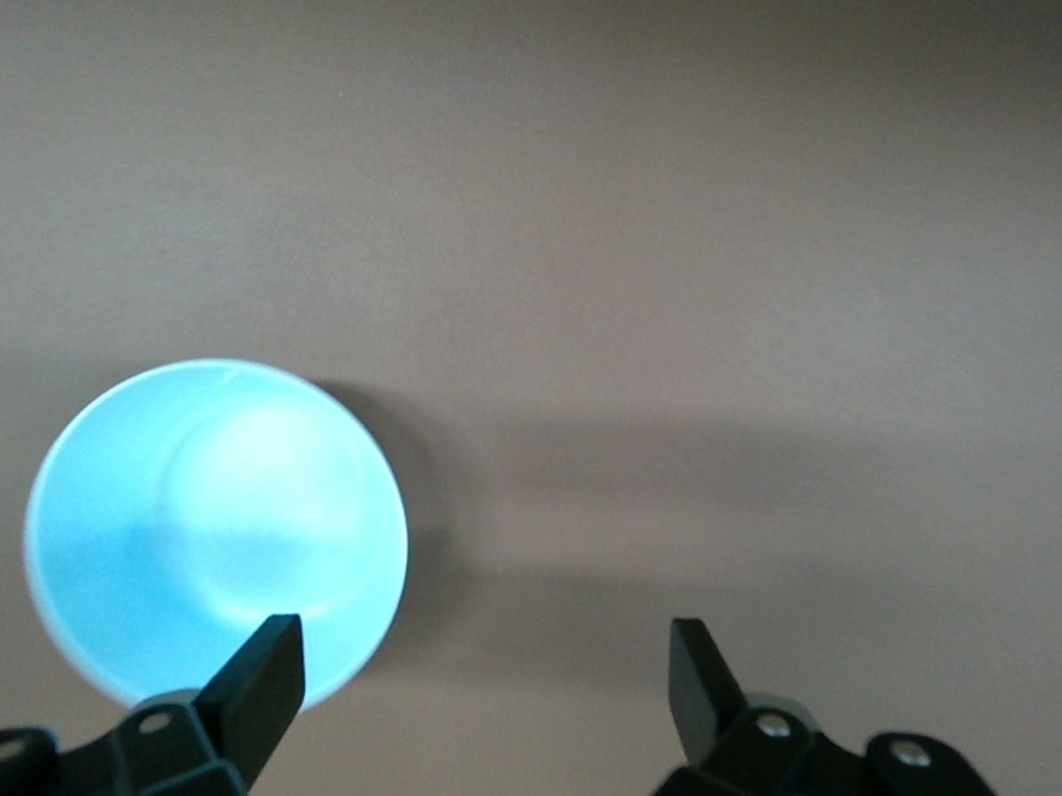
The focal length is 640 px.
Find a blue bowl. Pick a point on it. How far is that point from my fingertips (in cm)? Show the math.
Where the fingertips would meet: pixel (492, 634), depth ≈ 16.4 cm
Blue bowl: pixel (211, 498), depth ≈ 23.9 cm
Forward = object depth − fingertip depth = 23.9 − 16.4 = 7.5 cm
Right of the fingertips ≈ -11.1 cm
Down from the fingertips ≈ -2.3 cm
Total distance = √(forward² + right² + down²) = √(7.5² + (-11.1)² + (-2.3)²) = 13.6 cm
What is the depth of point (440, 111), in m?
0.24
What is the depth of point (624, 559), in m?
0.26
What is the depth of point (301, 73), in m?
0.24
